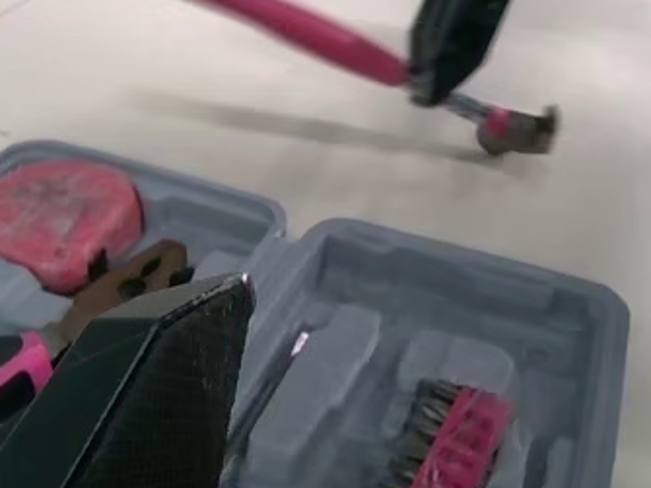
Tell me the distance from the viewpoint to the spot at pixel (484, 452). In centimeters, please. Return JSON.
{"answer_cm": 21.0}
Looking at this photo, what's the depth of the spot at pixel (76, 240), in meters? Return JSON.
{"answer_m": 0.276}
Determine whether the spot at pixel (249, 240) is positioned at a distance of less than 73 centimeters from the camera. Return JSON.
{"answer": true}
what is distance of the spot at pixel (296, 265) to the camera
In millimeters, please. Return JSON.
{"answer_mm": 270}
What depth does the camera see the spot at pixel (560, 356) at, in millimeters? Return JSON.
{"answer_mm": 246}
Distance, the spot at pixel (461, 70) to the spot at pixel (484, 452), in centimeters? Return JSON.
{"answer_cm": 15.9}
